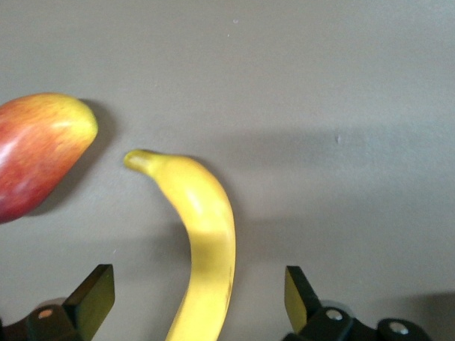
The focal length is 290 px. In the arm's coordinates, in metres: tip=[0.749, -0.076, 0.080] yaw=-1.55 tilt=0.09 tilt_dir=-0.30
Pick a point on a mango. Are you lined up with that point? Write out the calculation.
Mango: at (28, 157)
Going straight down, the gripper lands at: (201, 258)
Offset right in the picture ≈ -0.110 m
Offset up in the picture ≈ 0.074 m
Picture right, in the arm's axes = (cos(yaw), sin(yaw)) = (cos(-1.55), sin(-1.55)) = (0.021, -1.000)
Picture up, in the arm's axes = (-sin(yaw), cos(yaw)) = (1.000, 0.021)
Move = offset right · picture right + offset up · picture up = -0.110 · (0.021, -1.000) + 0.074 · (1.000, 0.021) = (0.072, 0.112) m
Goal = tip + move = (0.749, -0.076) + (0.072, 0.112) = (0.821, 0.036) m
Length of the move = √(0.072² + 0.112²) = 0.133 m
Lined up (within 0.02 m)? 0.133 ≥ 0.02, so no
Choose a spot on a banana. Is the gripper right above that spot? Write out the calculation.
Banana: at (203, 237)
Going straight down, the gripper lands at: (201, 258)
Offset right in the picture ≈ 0.002 m
Offset up in the picture ≈ 0.016 m
Picture right, in the arm's axes = (cos(yaw), sin(yaw)) = (cos(-1.55), sin(-1.55)) = (0.021, -1.000)
Picture up, in the arm's axes = (-sin(yaw), cos(yaw)) = (1.000, 0.021)
Move = offset right · picture right + offset up · picture up = 0.002 · (0.021, -1.000) + 0.016 · (1.000, 0.021) = (0.016, -0.002) m
Goal = tip + move = (0.749, -0.076) + (0.016, -0.002) = (0.765, -0.078) m
Length of the move = √(0.016² + (-0.002)²) = 0.016 m
Lined up (within 0.02 m)? 0.016 < 0.02, so yes
